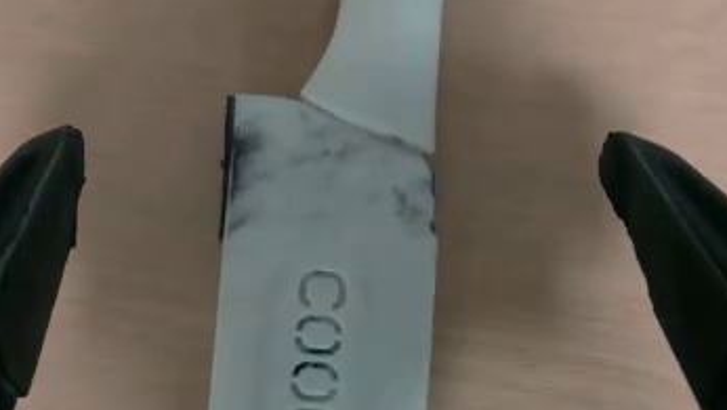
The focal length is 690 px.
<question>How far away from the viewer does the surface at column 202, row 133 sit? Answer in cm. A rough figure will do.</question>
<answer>Measured from the camera, the surface at column 202, row 133 is 15 centimetres away.</answer>
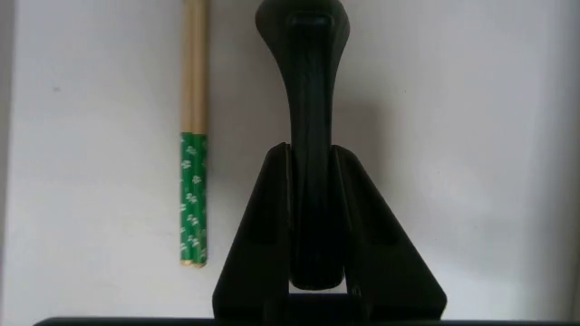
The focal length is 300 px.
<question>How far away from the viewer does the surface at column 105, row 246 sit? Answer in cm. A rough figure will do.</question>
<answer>Measured from the camera, the surface at column 105, row 246 is 17 centimetres away.</answer>
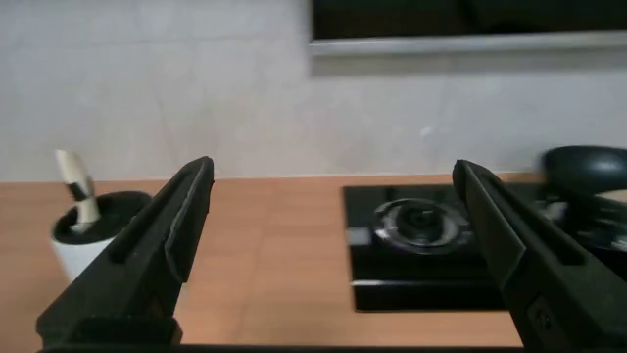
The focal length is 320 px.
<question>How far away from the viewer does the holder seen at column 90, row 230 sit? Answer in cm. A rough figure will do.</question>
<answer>Measured from the camera, the holder seen at column 90, row 230 is 45 centimetres away.</answer>
